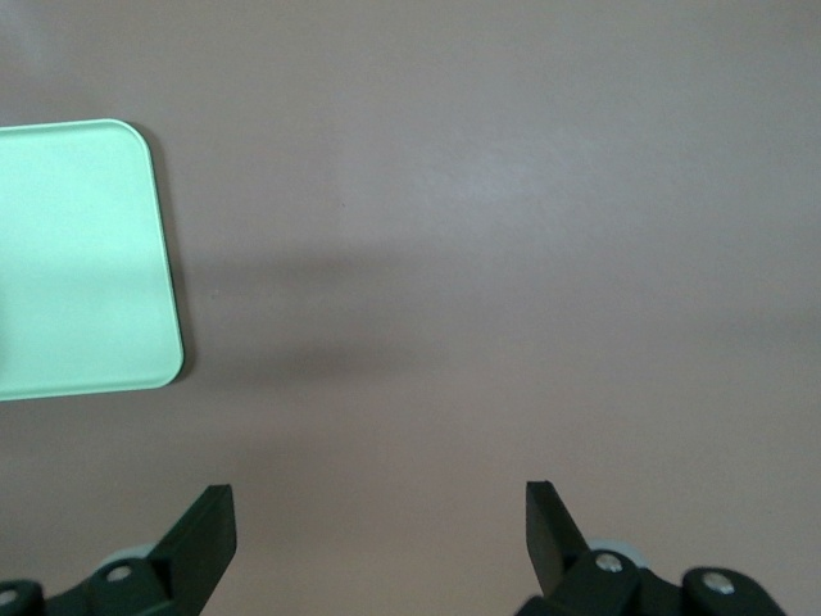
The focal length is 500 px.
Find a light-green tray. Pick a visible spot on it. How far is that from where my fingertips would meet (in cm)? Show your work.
Where the fingertips would meet: at (381, 490), depth ≈ 16.4 cm
Light-green tray: at (90, 326), depth ≈ 50.5 cm
Forward = object depth - fingertip depth = 50.5 - 16.4 = 34.1 cm
Right of the fingertips ≈ -32.1 cm
Down from the fingertips ≈ -4.3 cm
Distance = √(forward² + right² + down²) = √(34.1² + (-32.1)² + (-4.3)²) = 47.0 cm
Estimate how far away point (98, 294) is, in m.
0.500
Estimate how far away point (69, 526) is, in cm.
54.4
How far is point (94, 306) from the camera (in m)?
0.502
